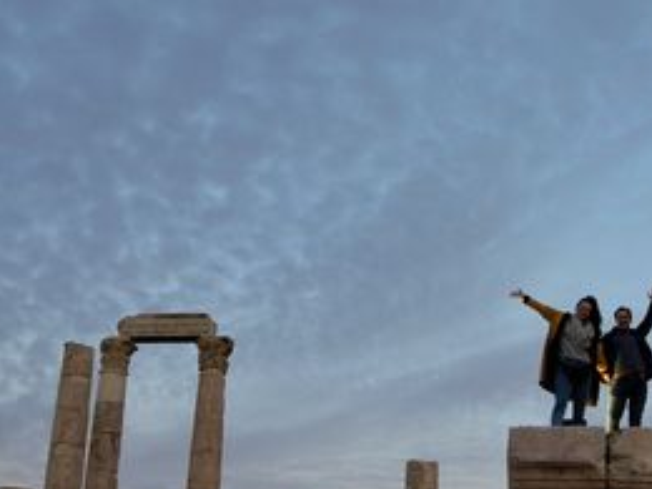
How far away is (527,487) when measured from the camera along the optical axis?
7.03m

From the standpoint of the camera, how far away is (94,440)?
25.8 m

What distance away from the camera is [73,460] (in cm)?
2508

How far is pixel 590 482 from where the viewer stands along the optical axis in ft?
22.6

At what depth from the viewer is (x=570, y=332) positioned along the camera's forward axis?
8.30 meters

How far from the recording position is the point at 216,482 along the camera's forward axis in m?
24.7

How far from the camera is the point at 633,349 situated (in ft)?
26.3

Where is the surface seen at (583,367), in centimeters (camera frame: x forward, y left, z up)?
(813, -211, -104)

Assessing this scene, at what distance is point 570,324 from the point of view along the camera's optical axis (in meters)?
8.35

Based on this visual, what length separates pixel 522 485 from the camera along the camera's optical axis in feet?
23.0
